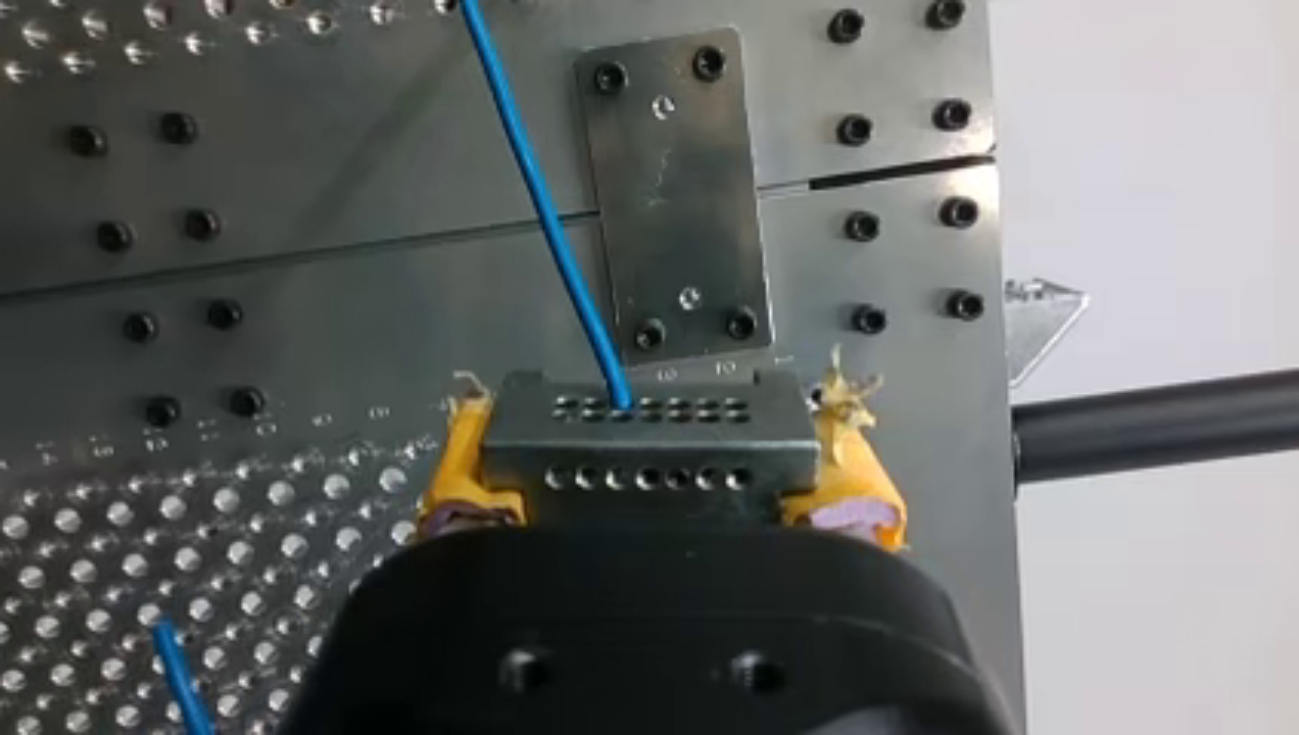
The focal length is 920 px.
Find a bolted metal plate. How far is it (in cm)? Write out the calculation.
Location: (666, 114)
Endpoints: (601, 208), (756, 186)
Size in pixels = √((756 − 601)² + (208 − 186)²) = 157 px
True size ≈ 5.0 cm
Distance from the camera = focal length × true size ÷ size in pixels = 920 × 5.0 ÷ 157 = 29.3 cm
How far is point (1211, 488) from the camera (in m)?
0.349
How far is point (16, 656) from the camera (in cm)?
34.7
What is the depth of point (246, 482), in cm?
32.7
